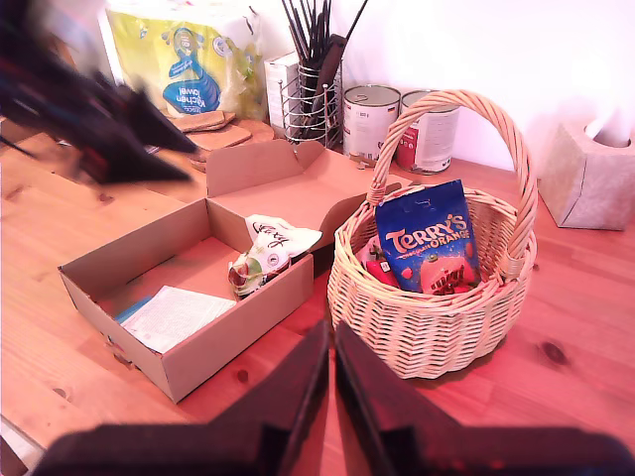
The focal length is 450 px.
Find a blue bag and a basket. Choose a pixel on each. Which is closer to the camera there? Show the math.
Blue bag: pixel (432, 238), depth ~ 44.5 cm
Basket: pixel (428, 327), depth ~ 40.0 cm
Compare the depths: 40.0 < 44.5
Closer: basket
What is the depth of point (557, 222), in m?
0.690
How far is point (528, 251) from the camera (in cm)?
44.2
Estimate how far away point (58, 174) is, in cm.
81.1
